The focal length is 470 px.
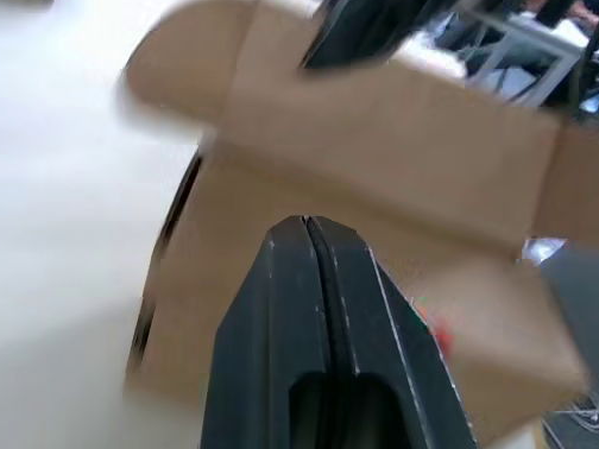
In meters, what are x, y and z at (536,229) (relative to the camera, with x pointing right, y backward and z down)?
(0.104, -0.211, 0.002)

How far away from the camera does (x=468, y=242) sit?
0.201 meters

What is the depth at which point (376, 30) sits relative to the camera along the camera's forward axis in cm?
17.3

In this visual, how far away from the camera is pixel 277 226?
85 mm

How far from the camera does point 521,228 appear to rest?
0.690ft

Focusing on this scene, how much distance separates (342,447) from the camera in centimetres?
6.5

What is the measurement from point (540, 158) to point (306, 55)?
0.120 meters

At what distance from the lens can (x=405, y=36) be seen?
0.589 feet

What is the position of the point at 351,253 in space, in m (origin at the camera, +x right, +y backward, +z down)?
(0.008, -0.073, 0.004)

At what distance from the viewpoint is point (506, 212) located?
0.208 metres

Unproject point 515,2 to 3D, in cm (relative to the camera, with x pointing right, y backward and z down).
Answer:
(7.9, -17.1, -8.2)

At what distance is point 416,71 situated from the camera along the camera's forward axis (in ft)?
0.613

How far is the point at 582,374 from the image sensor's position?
0.555 feet
